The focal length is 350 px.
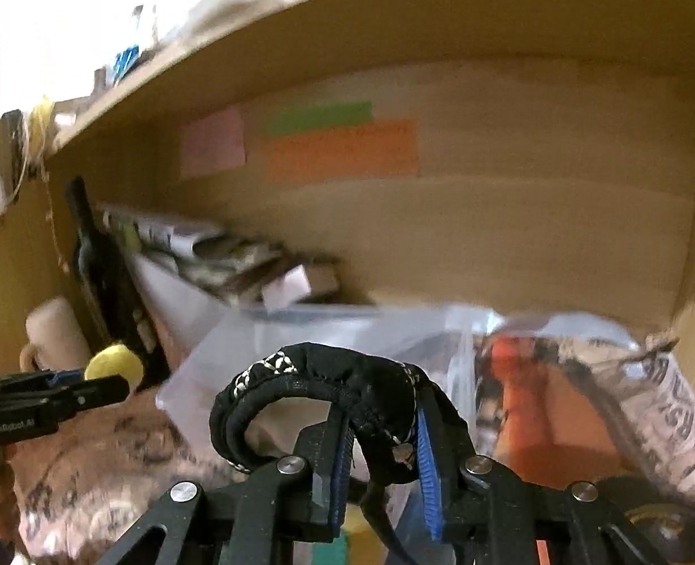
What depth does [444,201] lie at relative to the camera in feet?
1.209

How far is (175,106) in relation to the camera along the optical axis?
364 mm

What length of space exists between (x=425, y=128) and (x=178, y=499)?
37.4 cm

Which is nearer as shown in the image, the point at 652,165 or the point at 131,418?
the point at 652,165

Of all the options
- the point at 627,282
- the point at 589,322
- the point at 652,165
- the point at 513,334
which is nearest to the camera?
the point at 652,165

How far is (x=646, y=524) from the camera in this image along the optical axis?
0.453 feet

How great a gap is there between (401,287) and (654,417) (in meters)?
0.338

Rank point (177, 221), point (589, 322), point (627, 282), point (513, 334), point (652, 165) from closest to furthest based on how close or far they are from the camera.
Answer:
point (652, 165) → point (627, 282) → point (589, 322) → point (513, 334) → point (177, 221)

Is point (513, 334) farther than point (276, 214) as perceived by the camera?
No

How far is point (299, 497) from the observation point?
0.222ft

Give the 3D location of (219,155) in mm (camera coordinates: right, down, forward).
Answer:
(-193, -190, 474)

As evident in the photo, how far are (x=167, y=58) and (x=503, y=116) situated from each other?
305 mm

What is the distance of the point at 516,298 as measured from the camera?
37.2cm

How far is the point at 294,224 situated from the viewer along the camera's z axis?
468mm

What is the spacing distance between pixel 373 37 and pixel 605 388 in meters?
0.406

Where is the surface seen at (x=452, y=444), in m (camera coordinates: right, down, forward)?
(0.027, 0.042, 0.081)

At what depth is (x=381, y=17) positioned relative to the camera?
0.586ft

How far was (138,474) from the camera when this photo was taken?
10.36 inches

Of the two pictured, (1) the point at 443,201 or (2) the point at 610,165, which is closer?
(2) the point at 610,165

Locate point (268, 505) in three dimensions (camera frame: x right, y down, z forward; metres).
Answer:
(-0.017, 0.045, 0.060)

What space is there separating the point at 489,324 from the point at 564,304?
0.096 m

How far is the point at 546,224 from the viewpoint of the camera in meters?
0.325

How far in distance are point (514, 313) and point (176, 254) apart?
0.421 m
